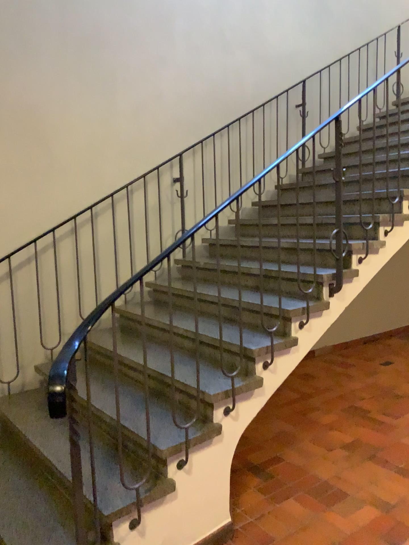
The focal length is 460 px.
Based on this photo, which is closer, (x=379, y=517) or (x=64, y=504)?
(x=64, y=504)

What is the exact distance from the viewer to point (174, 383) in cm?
240

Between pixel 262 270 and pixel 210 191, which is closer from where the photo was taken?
pixel 262 270

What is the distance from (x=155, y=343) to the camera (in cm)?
298

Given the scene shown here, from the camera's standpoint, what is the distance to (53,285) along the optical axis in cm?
351

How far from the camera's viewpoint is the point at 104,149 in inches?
145

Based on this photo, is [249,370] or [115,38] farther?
[115,38]

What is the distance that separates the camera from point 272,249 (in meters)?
3.12

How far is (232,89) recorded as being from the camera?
14.5 ft

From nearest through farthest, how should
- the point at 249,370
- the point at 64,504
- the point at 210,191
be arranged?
the point at 64,504
the point at 249,370
the point at 210,191

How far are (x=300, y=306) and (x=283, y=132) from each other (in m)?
2.72

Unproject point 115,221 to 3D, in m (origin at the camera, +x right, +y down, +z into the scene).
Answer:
(-0.73, -0.37, 3.77)

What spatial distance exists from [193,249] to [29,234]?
1406 millimetres

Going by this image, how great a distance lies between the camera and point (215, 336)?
283 centimetres

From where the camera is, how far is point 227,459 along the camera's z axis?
7.68 feet

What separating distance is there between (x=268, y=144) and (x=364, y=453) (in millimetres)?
3019

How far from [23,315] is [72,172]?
3.76 ft

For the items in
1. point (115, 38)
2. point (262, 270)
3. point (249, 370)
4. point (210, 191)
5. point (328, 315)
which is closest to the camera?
point (249, 370)

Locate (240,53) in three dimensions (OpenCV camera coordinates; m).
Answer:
(0.36, -2.09, 4.46)

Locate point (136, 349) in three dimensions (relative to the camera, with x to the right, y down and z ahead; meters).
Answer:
(-0.44, 0.54, 3.00)

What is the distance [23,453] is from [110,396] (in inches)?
23.4

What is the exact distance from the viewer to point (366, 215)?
10.0 feet

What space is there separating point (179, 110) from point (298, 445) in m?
2.94
